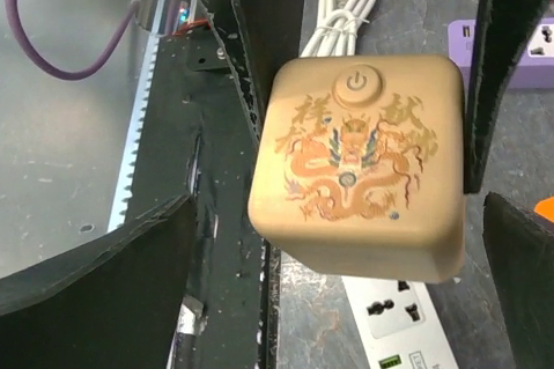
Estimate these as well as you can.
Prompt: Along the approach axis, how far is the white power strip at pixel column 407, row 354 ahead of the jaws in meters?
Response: 0.010 m

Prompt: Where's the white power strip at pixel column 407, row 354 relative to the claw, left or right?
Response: Right

